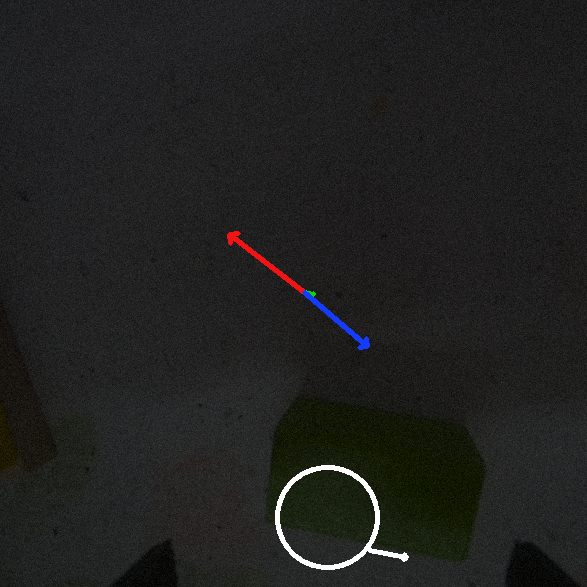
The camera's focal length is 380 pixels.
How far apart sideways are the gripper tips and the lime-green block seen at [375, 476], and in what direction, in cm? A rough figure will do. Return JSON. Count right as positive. {"right_cm": 1}
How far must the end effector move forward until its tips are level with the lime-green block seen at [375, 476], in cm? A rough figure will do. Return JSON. {"estimate_cm": 2}
